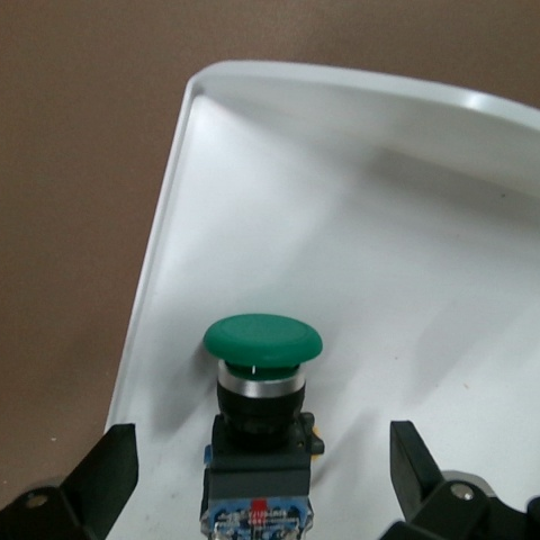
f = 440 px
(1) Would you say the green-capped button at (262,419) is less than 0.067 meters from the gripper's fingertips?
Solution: Yes.
